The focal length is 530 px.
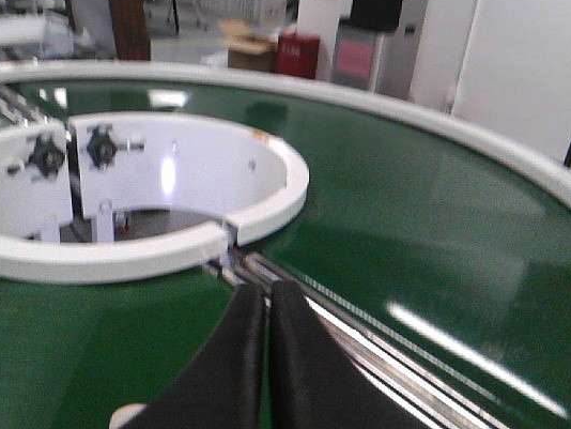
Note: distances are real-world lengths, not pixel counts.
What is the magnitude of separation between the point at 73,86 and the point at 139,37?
63.1 cm

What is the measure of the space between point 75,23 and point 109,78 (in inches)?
34.17

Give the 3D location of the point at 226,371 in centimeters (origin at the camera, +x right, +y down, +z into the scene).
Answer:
(-0.9, 2.4, 8.1)

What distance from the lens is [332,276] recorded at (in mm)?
730

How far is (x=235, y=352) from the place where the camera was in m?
0.087

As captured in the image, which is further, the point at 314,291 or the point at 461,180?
the point at 461,180

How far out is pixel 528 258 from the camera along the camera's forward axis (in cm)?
82.2

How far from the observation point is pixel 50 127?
40.81 inches

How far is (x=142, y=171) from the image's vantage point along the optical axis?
46.57 inches

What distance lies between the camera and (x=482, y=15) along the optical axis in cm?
334.1

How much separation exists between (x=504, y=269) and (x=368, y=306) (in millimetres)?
242

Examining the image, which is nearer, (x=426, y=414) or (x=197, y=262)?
(x=426, y=414)

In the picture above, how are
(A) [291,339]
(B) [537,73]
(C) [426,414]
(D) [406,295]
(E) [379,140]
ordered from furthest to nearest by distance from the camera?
(B) [537,73] → (E) [379,140] → (D) [406,295] → (C) [426,414] → (A) [291,339]

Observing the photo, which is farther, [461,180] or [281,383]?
[461,180]

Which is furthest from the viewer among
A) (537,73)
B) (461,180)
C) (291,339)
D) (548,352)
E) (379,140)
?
(537,73)

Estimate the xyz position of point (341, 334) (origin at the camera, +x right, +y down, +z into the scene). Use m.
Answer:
(0.065, 0.138, 0.624)

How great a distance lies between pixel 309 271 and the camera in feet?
2.411

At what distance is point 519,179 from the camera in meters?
1.115

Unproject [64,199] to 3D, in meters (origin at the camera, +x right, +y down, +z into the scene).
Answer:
(-0.467, -0.032, 1.110)

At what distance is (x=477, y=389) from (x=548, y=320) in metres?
0.180

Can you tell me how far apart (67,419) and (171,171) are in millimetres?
763

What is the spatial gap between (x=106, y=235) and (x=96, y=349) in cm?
67.8

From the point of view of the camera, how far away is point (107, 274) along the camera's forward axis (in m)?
0.649
